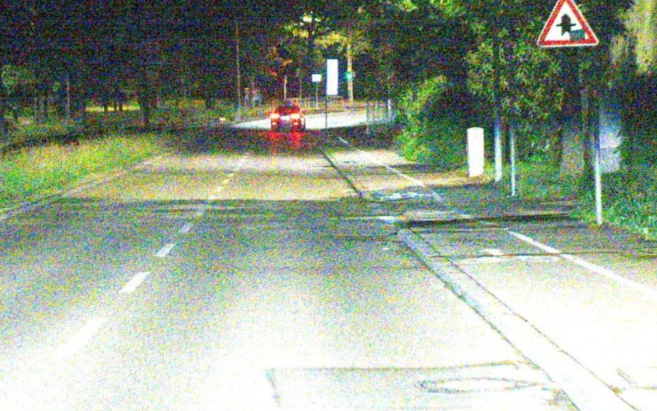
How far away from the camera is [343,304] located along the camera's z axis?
67.3 ft

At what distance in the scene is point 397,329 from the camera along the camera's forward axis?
1807 centimetres

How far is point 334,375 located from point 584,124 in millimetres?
31944

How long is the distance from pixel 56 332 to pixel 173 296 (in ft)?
13.2

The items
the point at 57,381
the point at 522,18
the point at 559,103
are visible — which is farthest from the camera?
the point at 559,103

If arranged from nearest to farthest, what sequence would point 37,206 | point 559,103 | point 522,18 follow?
point 37,206 < point 522,18 < point 559,103

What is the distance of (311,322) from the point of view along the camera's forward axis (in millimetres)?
18532

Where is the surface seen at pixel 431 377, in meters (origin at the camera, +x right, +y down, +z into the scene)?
(0.64, 1.06, 14.73)

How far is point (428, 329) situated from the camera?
59.1 feet

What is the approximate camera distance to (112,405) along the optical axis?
13113 millimetres

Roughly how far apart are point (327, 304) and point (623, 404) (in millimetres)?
8458

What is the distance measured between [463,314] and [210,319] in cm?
213

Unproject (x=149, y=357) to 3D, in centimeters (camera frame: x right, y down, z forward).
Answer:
(-120, 101, 1580)

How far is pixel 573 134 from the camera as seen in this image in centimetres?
5511

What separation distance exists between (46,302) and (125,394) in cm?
741

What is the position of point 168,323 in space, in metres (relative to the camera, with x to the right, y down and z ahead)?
(-1.26, 0.92, 18.55)

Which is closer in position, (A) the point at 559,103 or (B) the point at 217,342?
(B) the point at 217,342

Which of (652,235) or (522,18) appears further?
(522,18)

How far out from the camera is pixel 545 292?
20.3m

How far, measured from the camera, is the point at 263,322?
728 inches

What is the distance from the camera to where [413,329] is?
18068mm

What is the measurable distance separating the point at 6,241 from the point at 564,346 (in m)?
16.9

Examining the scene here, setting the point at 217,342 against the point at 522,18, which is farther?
the point at 522,18
